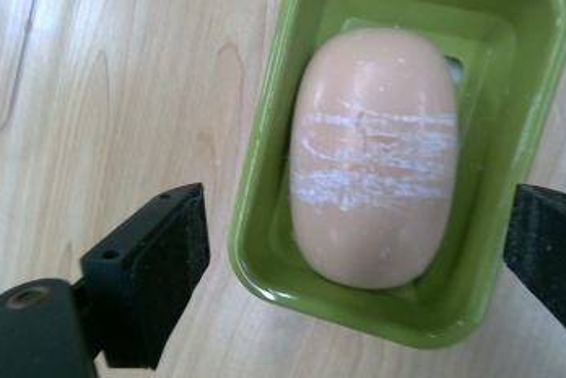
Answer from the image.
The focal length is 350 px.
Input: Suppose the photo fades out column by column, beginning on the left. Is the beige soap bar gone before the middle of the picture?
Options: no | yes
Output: no
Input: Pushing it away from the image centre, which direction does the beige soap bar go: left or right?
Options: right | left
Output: right
